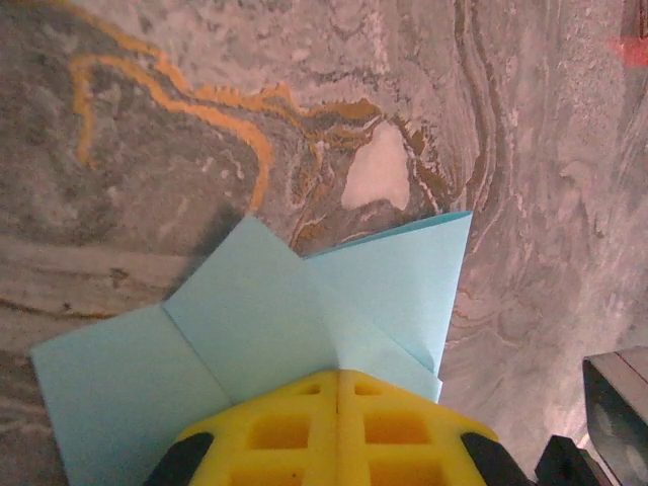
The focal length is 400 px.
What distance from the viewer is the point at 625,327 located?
48.8cm

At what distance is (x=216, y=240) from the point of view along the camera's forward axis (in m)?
0.061

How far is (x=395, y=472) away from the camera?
2.31 inches

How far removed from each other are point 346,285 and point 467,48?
0.195ft

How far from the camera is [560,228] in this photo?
17.7 cm

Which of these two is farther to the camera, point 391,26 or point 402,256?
point 402,256

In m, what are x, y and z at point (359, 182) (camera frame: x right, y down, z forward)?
(0.006, -0.012, 0.078)

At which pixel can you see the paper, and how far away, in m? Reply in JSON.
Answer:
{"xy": [263, 325], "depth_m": 0.079}

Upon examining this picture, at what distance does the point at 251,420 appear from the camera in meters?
0.069

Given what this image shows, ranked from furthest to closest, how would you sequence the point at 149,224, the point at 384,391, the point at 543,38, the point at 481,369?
1. the point at 481,369
2. the point at 543,38
3. the point at 384,391
4. the point at 149,224

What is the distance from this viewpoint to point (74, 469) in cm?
5.7

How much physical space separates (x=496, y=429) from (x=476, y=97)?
18.9cm

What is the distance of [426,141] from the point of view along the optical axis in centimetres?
8.9

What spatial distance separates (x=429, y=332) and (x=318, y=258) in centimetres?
5.7

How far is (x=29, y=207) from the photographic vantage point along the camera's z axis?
0.043 metres

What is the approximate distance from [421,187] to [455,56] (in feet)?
0.096

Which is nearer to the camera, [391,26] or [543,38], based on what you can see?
[391,26]

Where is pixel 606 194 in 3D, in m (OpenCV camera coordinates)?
(0.152, -0.027, 0.215)
